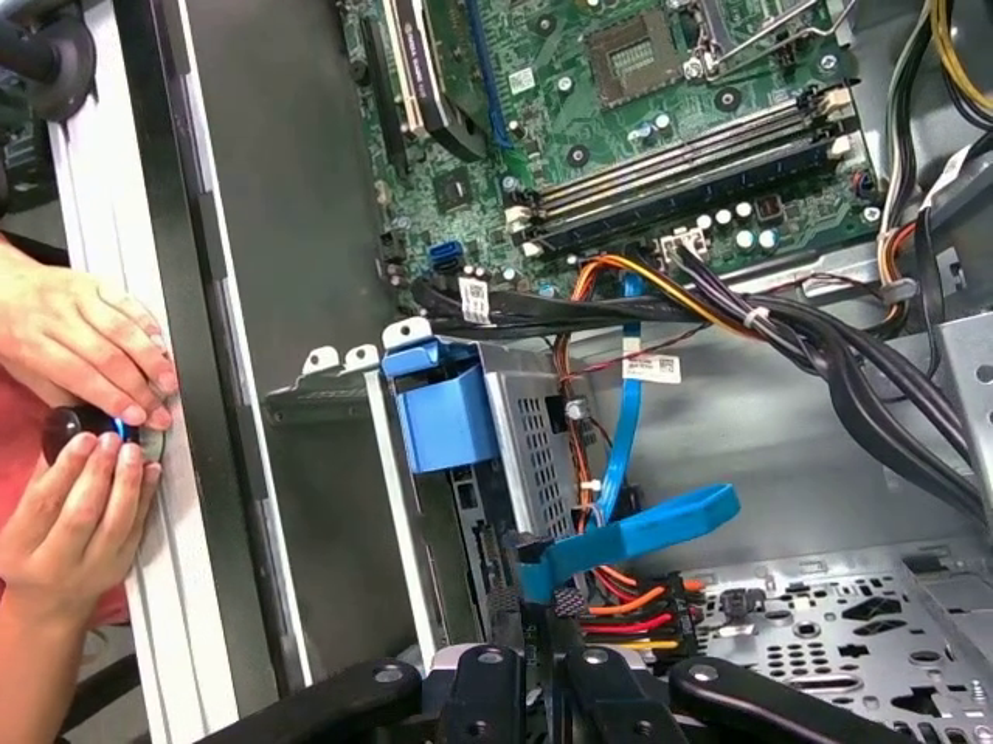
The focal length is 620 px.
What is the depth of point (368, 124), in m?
0.367
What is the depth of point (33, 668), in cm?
46.6
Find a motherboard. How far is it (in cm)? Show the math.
Location: (546, 135)
Edges: (372, 156), (853, 107)
Apparent size = √((853 − 372)² + (156 − 107)²) = 483 px
Physical size ≈ 25.0 cm
Distance from the camera = focal length × physical size / apparent size = 620 × 25.0 / 483 = 32.1 cm
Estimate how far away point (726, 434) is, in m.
0.311
